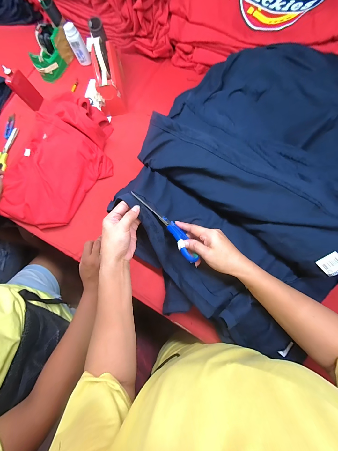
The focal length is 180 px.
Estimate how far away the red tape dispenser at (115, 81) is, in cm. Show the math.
Edge pixels: (106, 42), (117, 115)
Real size across the line of sight ≈ 22.3 cm
Size in the image = √((117 − 106)² + (115 − 42)²) = 74 px
Distance from the camera = focal length × real size ÷ size in the image = 180 × 22.3 ÷ 74 = 54.2 cm
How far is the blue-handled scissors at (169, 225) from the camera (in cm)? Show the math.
Edge pixels: (132, 191), (192, 263)
Real size across the line of sight ≈ 17.9 cm
Size in the image = √((192 − 132)² + (263 − 191)²) = 94 px
Distance from the camera = focal length × real size ÷ size in the image = 180 × 17.9 ÷ 94 = 34.3 cm
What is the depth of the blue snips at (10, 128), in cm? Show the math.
Edge pixels: (14, 114), (6, 139)
Real size across the line of sight ≈ 9.0 cm
Size in the image = √((14 − 6)² + (139 − 114)²) = 26 px
Distance from the camera = focal length × real size ÷ size in the image = 180 × 9.0 ÷ 26 = 62.3 cm
